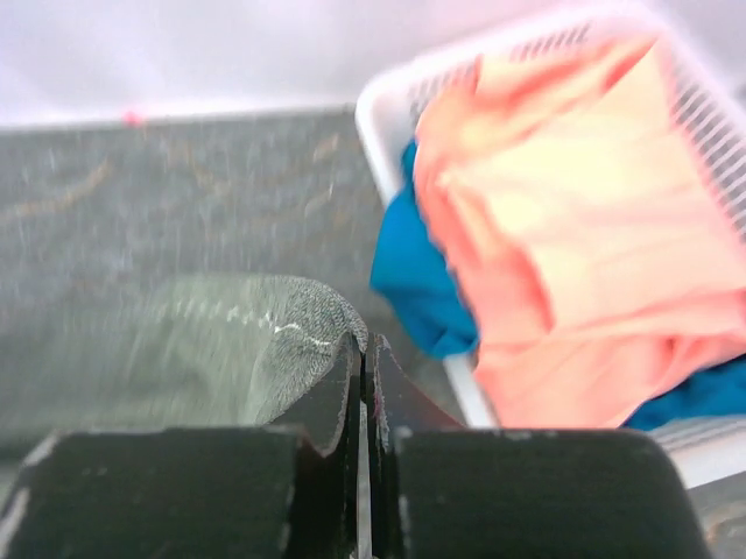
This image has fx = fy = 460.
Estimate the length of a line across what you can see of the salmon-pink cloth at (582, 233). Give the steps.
True size ≈ 27.0 cm
Opposite edges: (525, 62), (640, 405)
Size in the image = √((640 − 525)² + (405 − 62)²) = 362 px
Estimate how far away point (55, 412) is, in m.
0.429
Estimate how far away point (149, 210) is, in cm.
49.8
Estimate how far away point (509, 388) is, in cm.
30.8
